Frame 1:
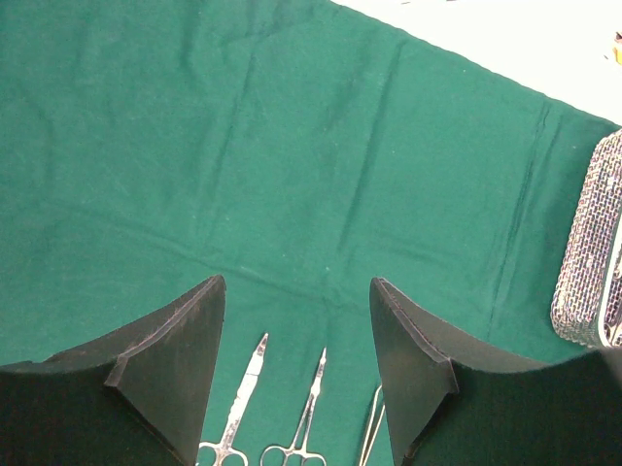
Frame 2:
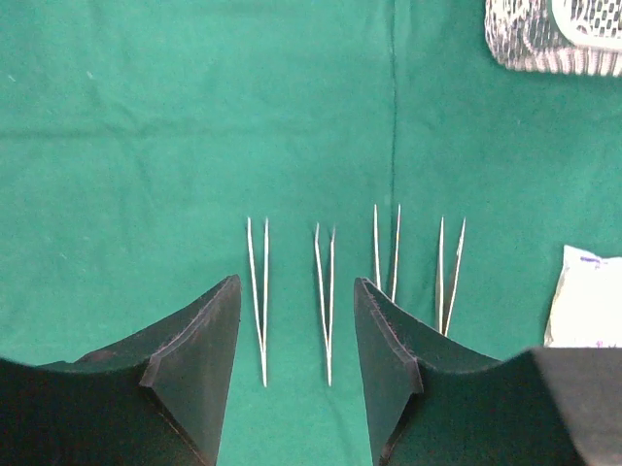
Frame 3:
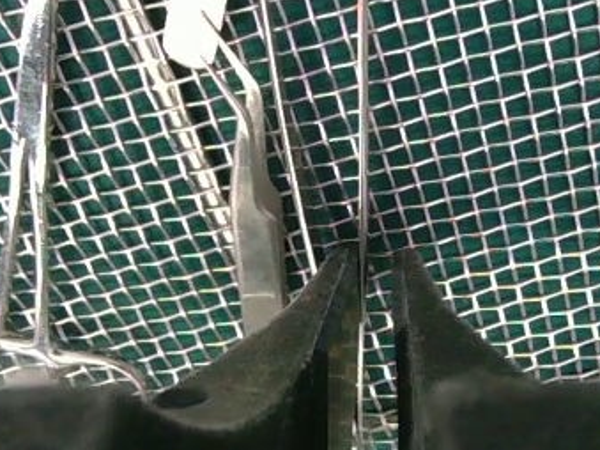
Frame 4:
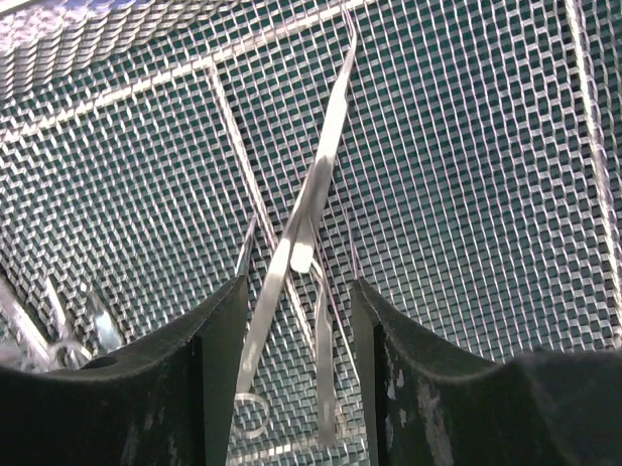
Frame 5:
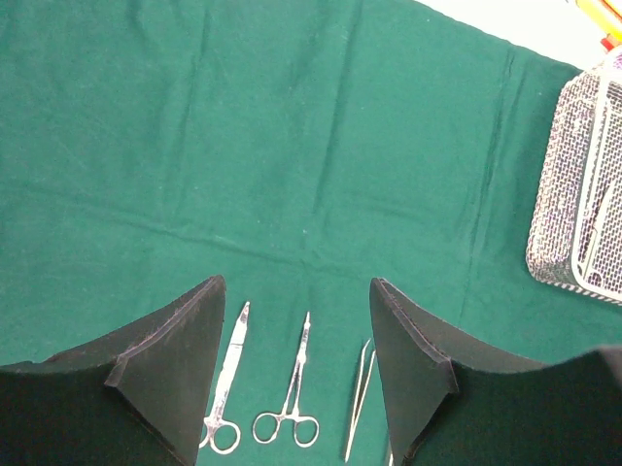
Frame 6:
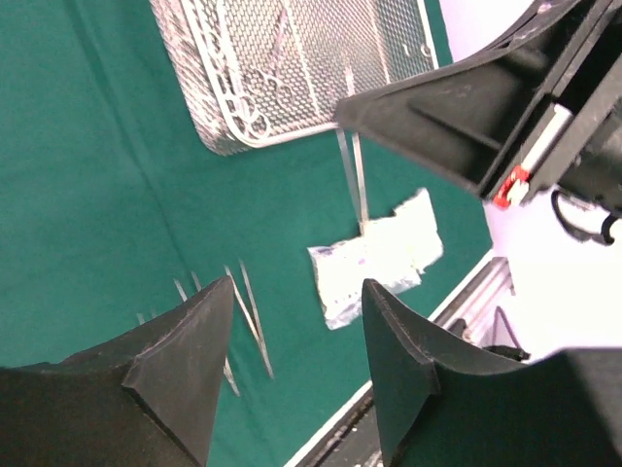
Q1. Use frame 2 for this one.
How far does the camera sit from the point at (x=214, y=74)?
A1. About 23.0 cm from the camera.

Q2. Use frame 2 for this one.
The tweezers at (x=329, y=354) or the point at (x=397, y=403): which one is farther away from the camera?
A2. The more distant is the tweezers at (x=329, y=354).

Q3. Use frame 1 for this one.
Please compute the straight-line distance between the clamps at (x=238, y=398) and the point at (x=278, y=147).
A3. ~23.8 cm

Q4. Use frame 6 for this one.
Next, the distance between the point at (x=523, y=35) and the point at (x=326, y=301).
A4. The distance is about 34.5 cm.

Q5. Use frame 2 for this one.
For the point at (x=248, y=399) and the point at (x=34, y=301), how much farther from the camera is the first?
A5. That's about 3.6 cm.

